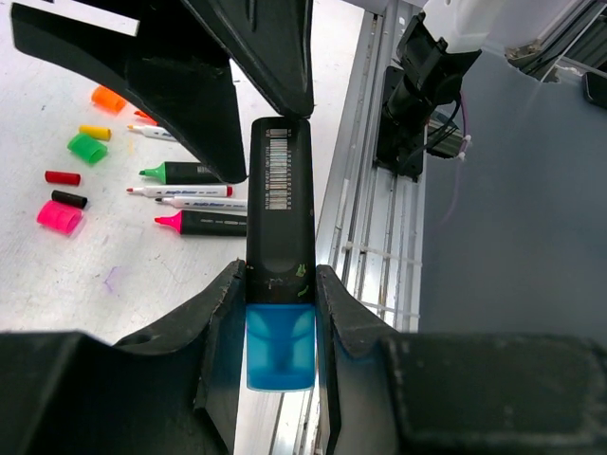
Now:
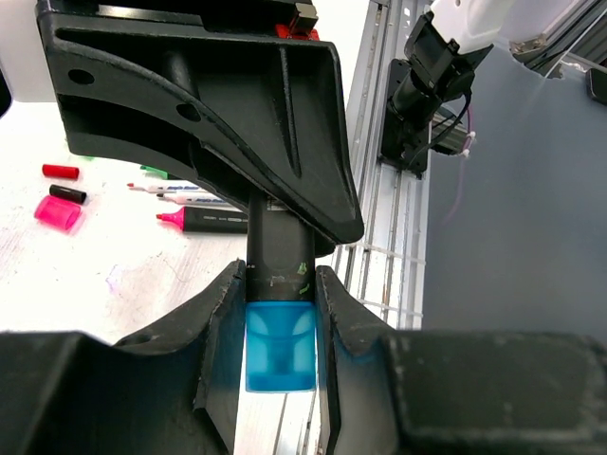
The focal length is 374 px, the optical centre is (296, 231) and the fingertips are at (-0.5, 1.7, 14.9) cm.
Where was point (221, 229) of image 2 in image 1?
[218, 232]
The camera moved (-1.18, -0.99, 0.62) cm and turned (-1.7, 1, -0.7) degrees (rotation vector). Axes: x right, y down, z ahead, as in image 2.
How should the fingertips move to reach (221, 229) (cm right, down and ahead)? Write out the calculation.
Same point in image 1: (218, 232)
Lens distortion: small
Without the rotation = (218, 232) rotated by (1.7, -1, 0.7) degrees = (211, 220)
Disparity in x = 211 − 221 = -10 px
Pixels from centre = 211 − 296 = -85 px
Depth = (focal length × move right − pixels from centre × move ahead) ÷ disparity = (374 × (-1.18) − (-85) × 0.62) ÷ (-10) = (-441.32 − (-52.7)) ÷ (-10) = -388.62 ÷ (-10) = 38.9 cm
Right of the camera = (x − centre x) × depth ÷ focal length = (221 − 296) × 38.9 ÷ 374 = -7.8 cm
Down from the camera = (y − centre y) × depth ÷ focal length = (229 − 231) × 38.9 ÷ 374 = -0.2 cm
Offset = (right, down, depth) − fingertips = (-7.8, -0.2, 38.9) − (-0.5, 1.7, 14.9) = (-7.3, -1.9, 24.0) cm
Between the fingers? no
